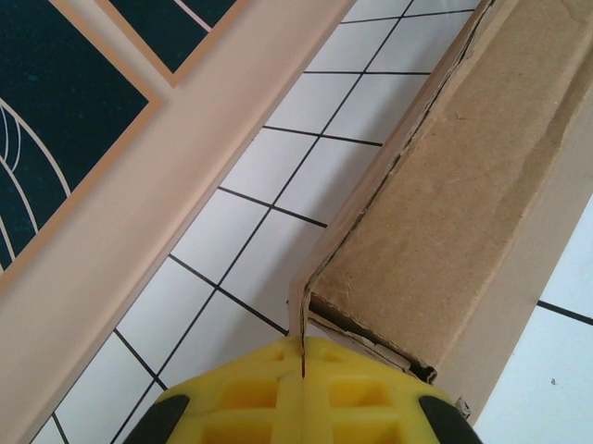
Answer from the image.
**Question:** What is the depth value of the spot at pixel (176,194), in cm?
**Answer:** ~45.2 cm

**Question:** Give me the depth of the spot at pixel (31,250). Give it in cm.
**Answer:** ~36.1 cm

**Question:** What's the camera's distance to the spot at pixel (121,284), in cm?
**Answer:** ~43.1 cm

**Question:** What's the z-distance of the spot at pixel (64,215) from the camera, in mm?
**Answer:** ~374 mm

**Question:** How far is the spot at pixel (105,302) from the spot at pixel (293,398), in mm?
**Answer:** ~427 mm

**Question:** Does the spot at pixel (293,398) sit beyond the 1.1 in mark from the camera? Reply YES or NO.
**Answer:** YES

